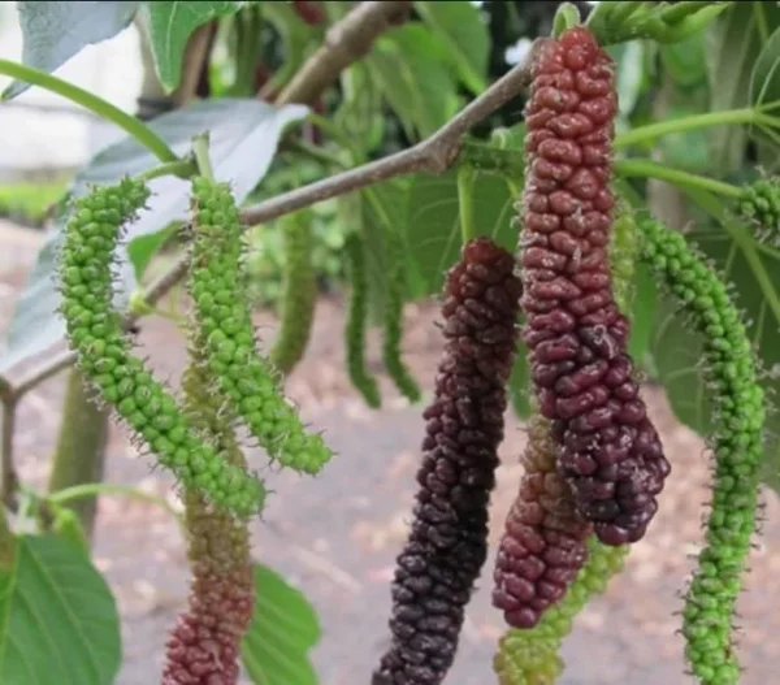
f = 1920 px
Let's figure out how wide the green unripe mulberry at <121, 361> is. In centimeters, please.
Somewhere near 0.8 cm.
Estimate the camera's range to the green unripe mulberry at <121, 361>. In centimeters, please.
It's 31.3 cm away.
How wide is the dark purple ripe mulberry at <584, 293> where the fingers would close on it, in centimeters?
Around 1.4 cm across.
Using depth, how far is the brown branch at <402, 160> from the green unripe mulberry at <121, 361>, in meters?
Best guess: 0.074 m.
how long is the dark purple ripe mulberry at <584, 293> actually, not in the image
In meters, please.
0.080 m.
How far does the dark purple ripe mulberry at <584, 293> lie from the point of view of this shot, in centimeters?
It's 30.5 cm away.
